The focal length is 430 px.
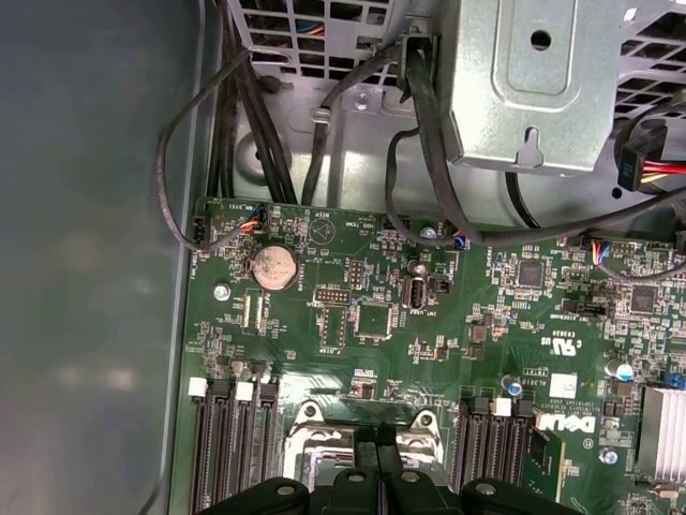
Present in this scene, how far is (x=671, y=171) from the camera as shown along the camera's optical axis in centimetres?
16.4

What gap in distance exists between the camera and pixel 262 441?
199 mm

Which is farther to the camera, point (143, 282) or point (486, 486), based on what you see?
point (143, 282)

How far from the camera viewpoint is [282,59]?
0.189 meters

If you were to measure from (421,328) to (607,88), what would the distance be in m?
0.122

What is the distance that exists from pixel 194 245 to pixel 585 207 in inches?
7.66

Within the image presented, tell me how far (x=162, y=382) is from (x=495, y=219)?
178 mm

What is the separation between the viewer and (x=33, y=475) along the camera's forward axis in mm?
105

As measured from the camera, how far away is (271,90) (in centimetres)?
21.5

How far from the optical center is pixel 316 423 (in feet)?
0.657

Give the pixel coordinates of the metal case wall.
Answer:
[87, 269]

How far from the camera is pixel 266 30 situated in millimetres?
165

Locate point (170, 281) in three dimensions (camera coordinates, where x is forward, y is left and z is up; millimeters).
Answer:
(186, 75, -8)

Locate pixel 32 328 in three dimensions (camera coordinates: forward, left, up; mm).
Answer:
(100, 73, -15)

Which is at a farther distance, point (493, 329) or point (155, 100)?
point (493, 329)

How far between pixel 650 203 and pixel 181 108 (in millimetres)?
209

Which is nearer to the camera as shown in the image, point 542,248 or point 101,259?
point 101,259

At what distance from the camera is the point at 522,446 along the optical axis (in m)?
0.200
